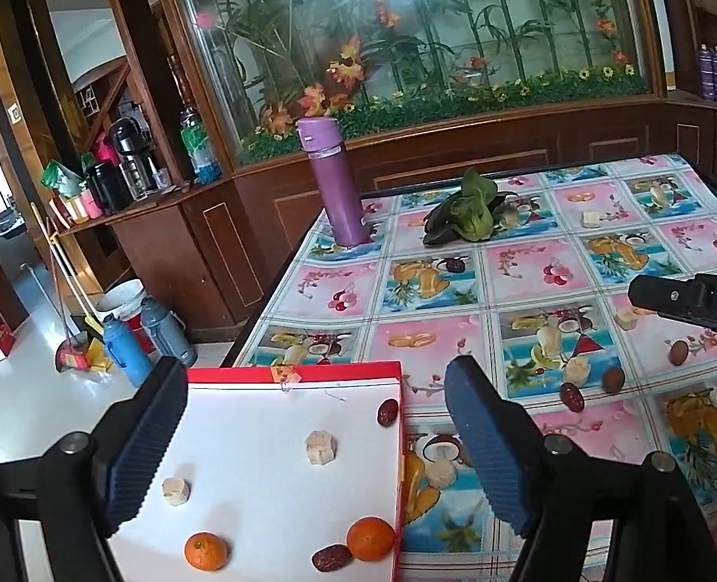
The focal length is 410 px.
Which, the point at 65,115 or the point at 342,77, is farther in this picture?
the point at 65,115

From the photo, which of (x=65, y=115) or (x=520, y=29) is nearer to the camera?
(x=520, y=29)

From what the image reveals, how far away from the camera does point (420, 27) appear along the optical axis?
121.5cm

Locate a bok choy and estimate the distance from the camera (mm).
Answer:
(470, 212), 561 mm

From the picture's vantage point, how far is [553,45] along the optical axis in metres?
1.186

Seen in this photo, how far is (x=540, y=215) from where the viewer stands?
0.607 m

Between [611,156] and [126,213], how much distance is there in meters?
1.984

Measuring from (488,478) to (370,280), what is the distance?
1.632 feet

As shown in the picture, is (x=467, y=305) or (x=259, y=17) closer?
(x=467, y=305)

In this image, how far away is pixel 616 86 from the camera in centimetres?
117.6

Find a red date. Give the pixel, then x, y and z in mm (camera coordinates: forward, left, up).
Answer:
[572,397], at (316, -192, -97)

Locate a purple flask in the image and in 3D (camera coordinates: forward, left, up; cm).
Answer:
[339,182], at (63.2, 2.9, 17.3)

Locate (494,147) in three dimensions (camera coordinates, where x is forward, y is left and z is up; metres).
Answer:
(1.330, -0.498, 0.501)

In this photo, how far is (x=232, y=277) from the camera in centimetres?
170.0

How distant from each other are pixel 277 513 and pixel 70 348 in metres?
2.262

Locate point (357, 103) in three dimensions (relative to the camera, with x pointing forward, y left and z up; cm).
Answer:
(139.8, -0.9, 69.7)

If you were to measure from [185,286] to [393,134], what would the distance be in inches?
43.23

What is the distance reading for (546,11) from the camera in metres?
1.115

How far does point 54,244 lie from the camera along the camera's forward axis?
5.399 feet

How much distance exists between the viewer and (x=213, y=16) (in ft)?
4.015
